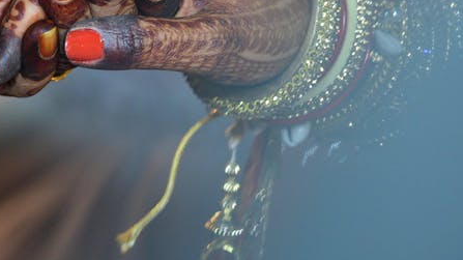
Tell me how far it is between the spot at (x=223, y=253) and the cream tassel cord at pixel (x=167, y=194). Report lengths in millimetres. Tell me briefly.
37 mm or so.
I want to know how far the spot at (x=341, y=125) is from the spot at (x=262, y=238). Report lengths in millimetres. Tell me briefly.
~47 mm
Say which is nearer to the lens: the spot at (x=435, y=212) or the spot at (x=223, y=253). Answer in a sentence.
The spot at (x=435, y=212) is nearer.
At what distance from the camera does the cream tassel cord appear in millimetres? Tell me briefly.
Around 370 mm.
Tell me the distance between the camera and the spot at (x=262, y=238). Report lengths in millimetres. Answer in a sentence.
It's about 391 mm away.
